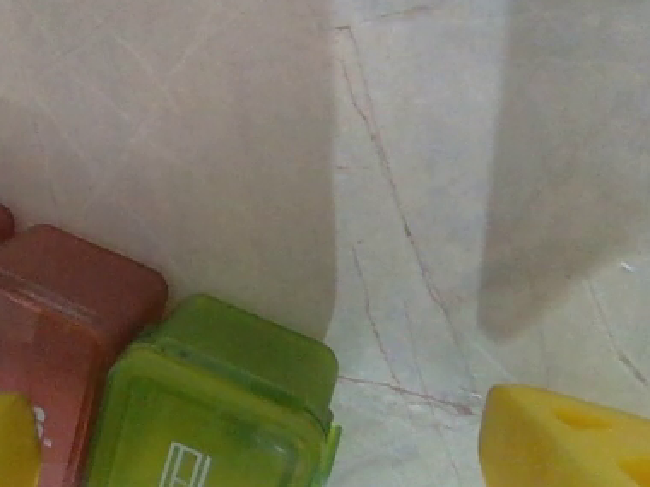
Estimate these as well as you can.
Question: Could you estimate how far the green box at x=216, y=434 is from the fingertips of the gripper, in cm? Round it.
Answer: 1 centimetre

